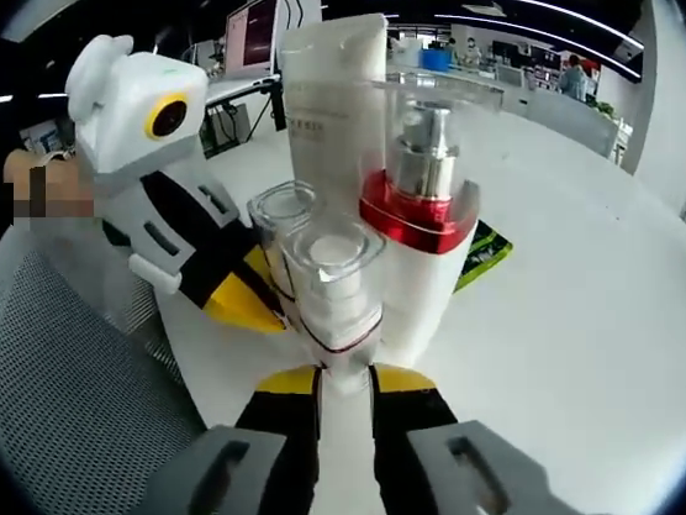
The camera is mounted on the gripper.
* **depth of the spot at (564, 188) (cm):** 33.0
* **measured distance the spot at (397, 273) to the spot at (564, 188) (cm):** 46.6
* **viewer distance to the spot at (140, 290) (cm):** 22.9
* **extra depth of the spot at (518, 367) over the spot at (381, 261) (cm):** 6.4
* **range to the spot at (483, 374) (cm):** 15.1
* **far object the spot at (512, 258) vs the spot at (397, 273):** spot at (512, 258)
* **distance the spot at (512, 258) to the spot at (483, 374) (cm):** 13.3
